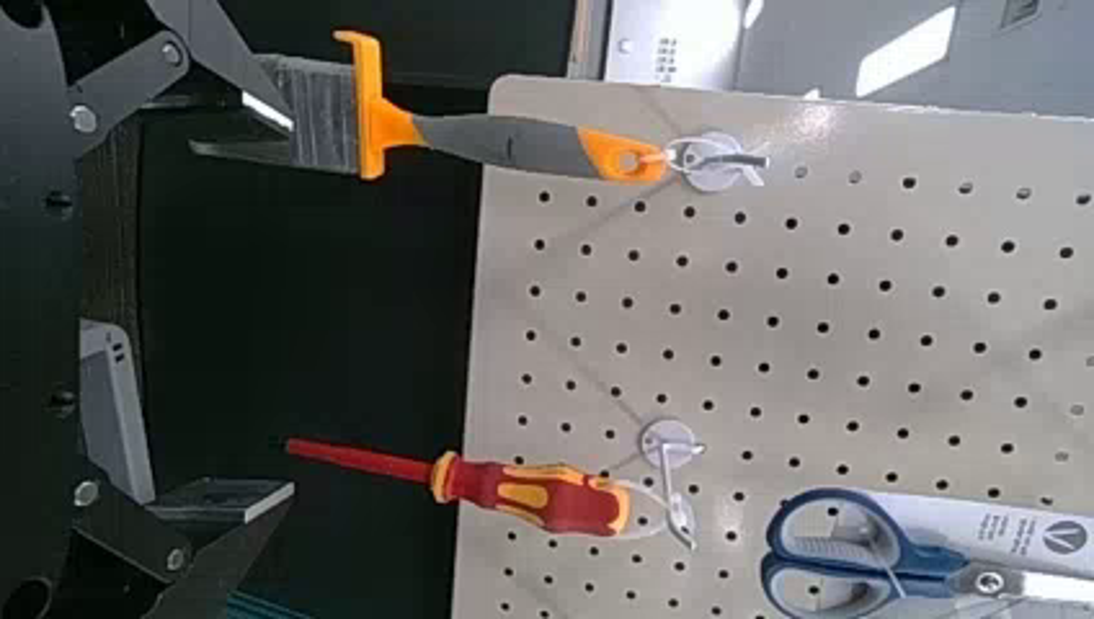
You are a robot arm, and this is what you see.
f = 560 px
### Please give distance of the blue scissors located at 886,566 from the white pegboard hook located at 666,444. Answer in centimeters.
12.8 cm

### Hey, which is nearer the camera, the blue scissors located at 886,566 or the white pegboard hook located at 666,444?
the blue scissors

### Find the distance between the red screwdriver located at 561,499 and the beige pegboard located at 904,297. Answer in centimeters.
22.6 cm

